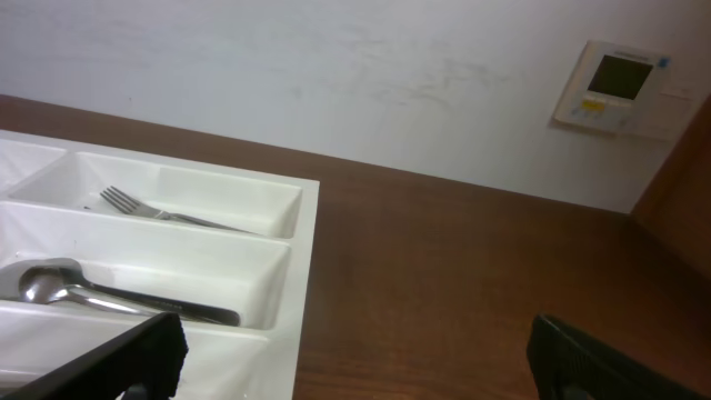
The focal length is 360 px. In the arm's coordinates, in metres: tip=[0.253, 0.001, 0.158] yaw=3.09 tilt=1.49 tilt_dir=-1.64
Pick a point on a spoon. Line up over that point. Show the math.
Spoon: pixel (48, 281)
Spot straight below the gripper: below the picture
Gap right in the picture ≈ -0.203 m
Gap up in the picture ≈ 0.136 m
Picture right, in the arm's axes = (cos(yaw), sin(yaw)) = (cos(3.09), sin(3.09)) = (-0.999, 0.052)
Picture up, in the arm's axes = (-sin(yaw), cos(yaw)) = (-0.052, -0.999)
Move = gap right · picture right + gap up · picture up = -0.203 · (-0.999, 0.052) + 0.136 · (-0.052, -0.999) = (0.196, -0.146) m
Goal = tip + move = (0.253, 0.001) + (0.196, -0.146) = (0.449, -0.145) m
Length of the move = √(0.196² + (-0.146)²) = 0.244 m
Lined up to begin with (within 0.02 m)? 0.244 ≥ 0.02, so no
